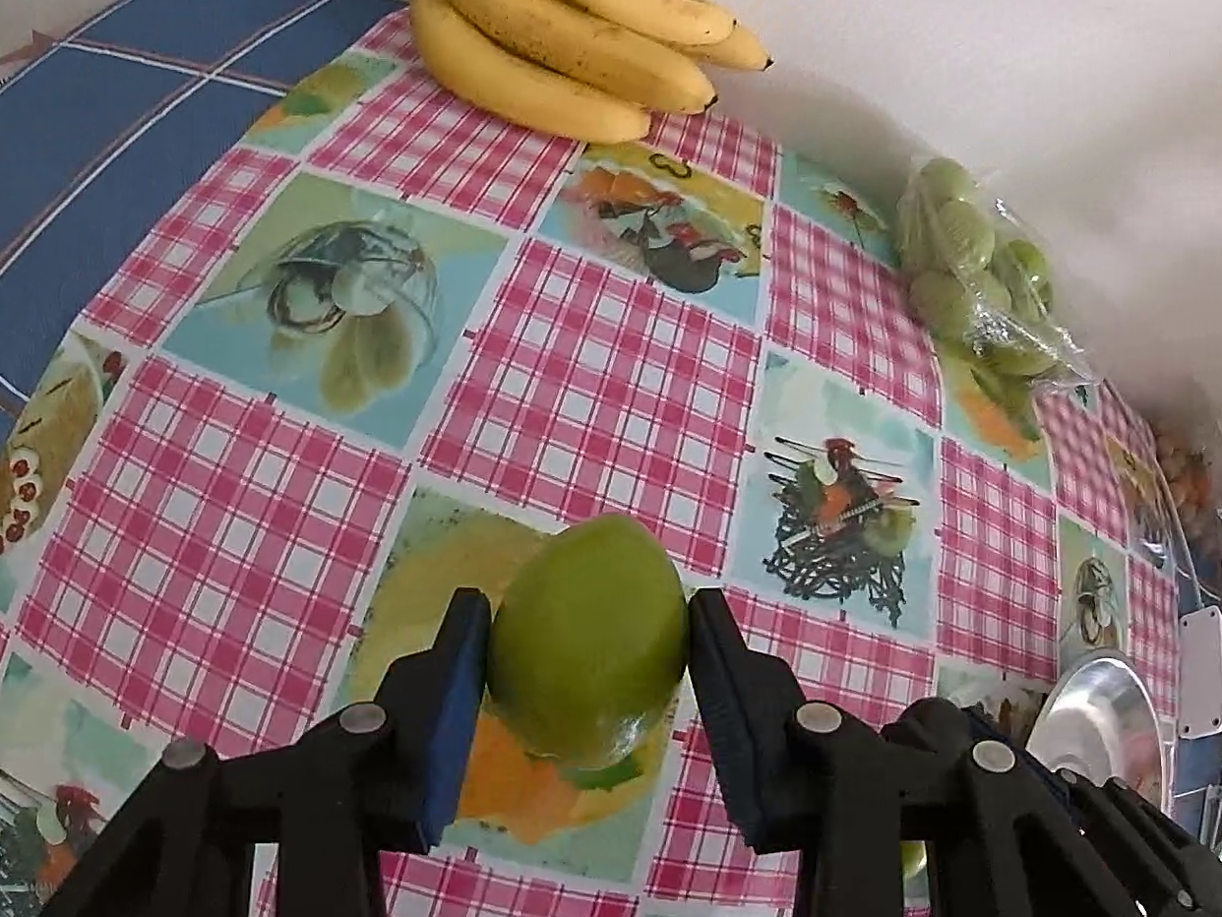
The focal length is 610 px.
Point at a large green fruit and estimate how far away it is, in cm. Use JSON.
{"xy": [587, 651], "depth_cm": 10.2}
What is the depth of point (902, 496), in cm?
26.9
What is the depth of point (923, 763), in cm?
6.7
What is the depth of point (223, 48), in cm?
28.0
